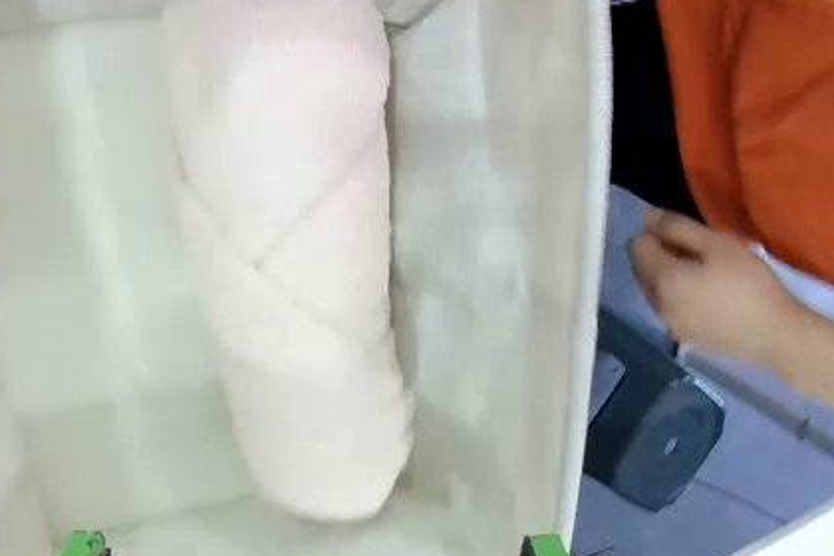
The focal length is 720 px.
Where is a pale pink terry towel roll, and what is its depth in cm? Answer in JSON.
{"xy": [277, 56], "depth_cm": 20.1}
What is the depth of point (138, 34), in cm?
24.8
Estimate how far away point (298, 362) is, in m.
0.259
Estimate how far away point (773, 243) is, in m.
0.417
